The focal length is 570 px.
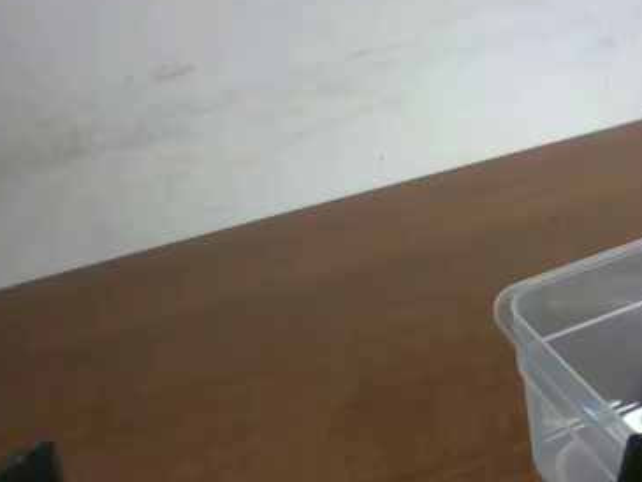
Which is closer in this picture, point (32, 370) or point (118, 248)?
point (32, 370)

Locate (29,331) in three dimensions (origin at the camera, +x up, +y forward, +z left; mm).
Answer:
(-84, 530, 267)

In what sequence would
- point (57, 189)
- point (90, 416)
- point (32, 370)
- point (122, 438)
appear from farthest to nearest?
point (57, 189)
point (32, 370)
point (90, 416)
point (122, 438)

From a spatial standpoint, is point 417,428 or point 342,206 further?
point 342,206

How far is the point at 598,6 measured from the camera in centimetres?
58.6

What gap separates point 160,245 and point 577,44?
1.626 feet

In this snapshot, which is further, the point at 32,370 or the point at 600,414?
the point at 32,370

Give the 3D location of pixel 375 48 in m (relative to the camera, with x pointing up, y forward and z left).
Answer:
(0.191, 0.574, -0.055)

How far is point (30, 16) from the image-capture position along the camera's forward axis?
20.45 inches

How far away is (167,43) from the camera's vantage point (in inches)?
21.45

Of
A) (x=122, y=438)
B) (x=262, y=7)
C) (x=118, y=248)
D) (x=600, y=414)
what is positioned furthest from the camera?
(x=118, y=248)

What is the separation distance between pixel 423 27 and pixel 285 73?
0.144 meters

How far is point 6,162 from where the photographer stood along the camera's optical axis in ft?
1.866

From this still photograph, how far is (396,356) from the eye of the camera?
15.05 inches

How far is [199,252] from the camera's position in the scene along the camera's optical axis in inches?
23.53

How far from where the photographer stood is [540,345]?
0.722ft

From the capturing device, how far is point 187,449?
0.349m

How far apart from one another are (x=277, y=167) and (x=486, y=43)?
0.824ft

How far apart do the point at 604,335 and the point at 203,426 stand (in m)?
0.244

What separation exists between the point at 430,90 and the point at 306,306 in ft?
0.924

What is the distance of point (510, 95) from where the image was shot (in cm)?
61.4

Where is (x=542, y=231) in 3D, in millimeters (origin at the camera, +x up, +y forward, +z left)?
(8, 482, -190)

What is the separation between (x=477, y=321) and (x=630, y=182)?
9.76 inches
